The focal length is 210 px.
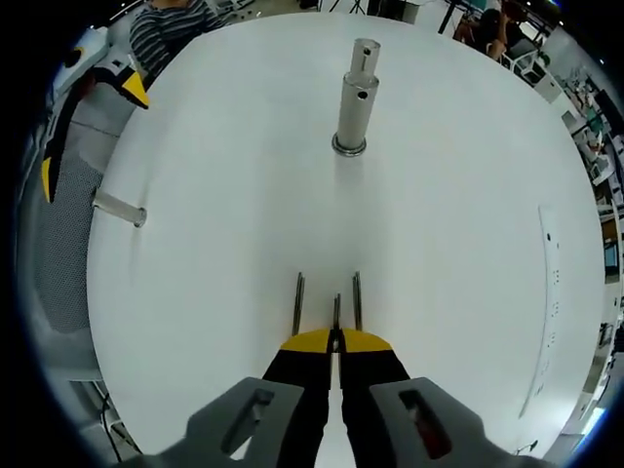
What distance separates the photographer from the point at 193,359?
112mm

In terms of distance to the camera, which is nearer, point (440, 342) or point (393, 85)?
point (440, 342)

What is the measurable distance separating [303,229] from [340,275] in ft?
0.124

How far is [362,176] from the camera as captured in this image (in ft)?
0.466

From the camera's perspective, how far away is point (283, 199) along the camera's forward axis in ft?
0.450

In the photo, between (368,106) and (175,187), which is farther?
(175,187)

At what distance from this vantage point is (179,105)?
0.160 m

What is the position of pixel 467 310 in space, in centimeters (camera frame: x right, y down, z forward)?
(10.9, 5.6, 12.4)

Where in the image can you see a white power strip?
(551,293)

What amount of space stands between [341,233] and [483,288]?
12.5 cm

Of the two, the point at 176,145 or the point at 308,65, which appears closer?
the point at 176,145

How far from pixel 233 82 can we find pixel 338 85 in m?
0.120

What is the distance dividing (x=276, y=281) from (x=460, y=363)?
157mm

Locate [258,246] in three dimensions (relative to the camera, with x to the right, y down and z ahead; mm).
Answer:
(-44, 5, 131)

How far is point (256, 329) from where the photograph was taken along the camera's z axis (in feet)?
0.393

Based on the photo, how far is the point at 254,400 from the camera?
4.7 centimetres

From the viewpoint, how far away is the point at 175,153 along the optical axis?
0.477 ft

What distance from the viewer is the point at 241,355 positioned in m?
0.115
